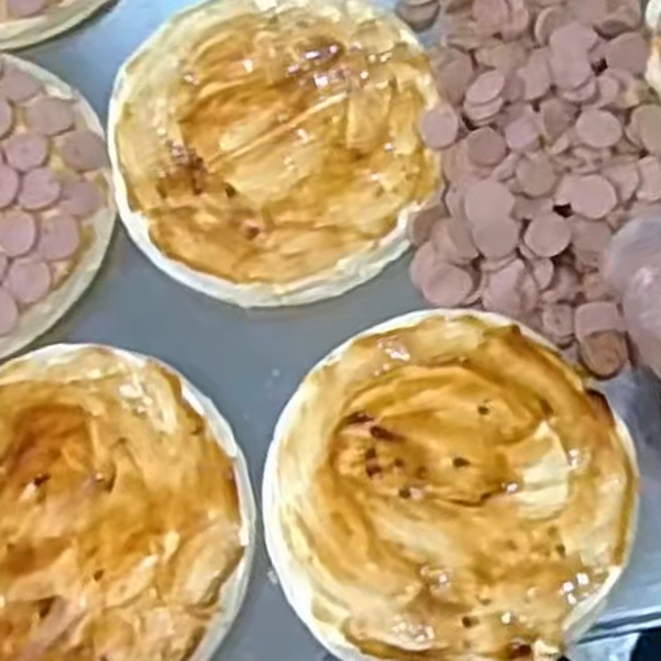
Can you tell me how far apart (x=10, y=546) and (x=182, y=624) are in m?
0.103

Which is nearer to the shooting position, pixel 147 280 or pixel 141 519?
pixel 141 519

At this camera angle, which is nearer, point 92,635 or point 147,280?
point 92,635

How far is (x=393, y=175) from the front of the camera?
61.7 centimetres

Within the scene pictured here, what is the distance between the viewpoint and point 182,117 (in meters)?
0.644

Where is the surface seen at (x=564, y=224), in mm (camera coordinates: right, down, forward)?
(135, -61, 598)

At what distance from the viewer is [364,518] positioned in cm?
56.3

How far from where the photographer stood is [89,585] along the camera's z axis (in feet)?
1.858

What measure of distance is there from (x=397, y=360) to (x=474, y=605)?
0.449 feet

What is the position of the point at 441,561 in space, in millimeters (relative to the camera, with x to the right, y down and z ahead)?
(59, 122, 556)

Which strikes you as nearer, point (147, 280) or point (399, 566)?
point (399, 566)

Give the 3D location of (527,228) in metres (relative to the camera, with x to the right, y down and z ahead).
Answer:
(0.114, -0.059, 0.600)

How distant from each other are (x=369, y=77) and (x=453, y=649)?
0.333 metres

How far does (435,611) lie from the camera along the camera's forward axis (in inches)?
21.61

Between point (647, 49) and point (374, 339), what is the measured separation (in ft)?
0.797

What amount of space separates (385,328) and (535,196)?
0.117 metres

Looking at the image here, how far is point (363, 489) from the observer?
0.568 metres

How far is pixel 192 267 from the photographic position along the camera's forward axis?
616 millimetres

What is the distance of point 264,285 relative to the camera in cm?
60.6

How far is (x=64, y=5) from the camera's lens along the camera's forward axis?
26.51 inches

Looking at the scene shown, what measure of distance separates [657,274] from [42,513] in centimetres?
34.7
